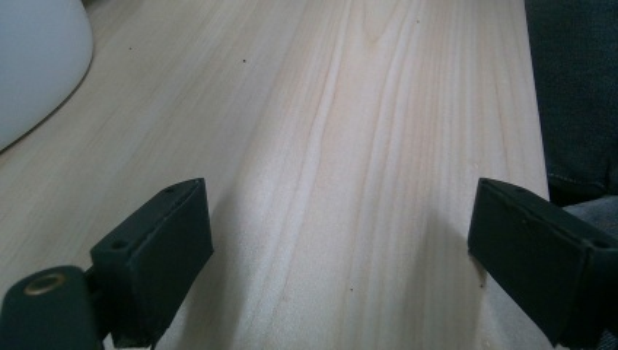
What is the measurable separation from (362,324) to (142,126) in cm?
10.7

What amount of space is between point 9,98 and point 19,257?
5.4cm

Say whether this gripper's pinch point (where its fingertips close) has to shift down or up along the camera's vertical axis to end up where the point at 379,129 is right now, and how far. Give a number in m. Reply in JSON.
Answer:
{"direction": "up", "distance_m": 0.026}

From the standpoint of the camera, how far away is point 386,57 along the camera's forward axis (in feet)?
0.470

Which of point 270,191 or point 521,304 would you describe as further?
point 270,191

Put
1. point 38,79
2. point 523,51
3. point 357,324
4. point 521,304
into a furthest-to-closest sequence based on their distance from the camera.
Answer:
point 523,51, point 38,79, point 357,324, point 521,304

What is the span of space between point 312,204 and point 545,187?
8.4 centimetres

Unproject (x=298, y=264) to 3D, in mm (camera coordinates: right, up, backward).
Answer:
(-4, -28, -99)

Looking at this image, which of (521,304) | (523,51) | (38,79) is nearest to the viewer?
(521,304)

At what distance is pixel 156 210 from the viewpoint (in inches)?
2.76

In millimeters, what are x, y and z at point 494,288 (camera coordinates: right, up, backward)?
(57, -35, -97)

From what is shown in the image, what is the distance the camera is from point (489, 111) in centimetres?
12.9

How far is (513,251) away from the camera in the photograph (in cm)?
7.1

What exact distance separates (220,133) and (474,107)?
103 millimetres

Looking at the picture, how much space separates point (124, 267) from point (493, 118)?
13.5 centimetres

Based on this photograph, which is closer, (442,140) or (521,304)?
(521,304)

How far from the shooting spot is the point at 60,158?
116 millimetres

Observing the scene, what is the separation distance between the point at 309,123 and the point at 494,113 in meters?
0.076

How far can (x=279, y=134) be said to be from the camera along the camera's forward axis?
0.402ft

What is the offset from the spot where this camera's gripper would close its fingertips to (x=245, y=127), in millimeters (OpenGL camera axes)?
(-34, 26, -10)

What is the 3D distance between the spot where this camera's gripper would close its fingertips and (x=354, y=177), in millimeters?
10

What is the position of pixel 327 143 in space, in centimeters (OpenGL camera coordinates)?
(0.7, 1.2, -12.1)

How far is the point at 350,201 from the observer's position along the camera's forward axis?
0.110 metres

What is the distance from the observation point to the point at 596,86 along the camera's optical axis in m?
0.220

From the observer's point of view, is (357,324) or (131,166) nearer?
(357,324)

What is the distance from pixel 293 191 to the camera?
11.1 centimetres

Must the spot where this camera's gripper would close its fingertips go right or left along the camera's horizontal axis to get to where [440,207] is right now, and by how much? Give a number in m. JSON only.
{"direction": "right", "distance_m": 0.036}
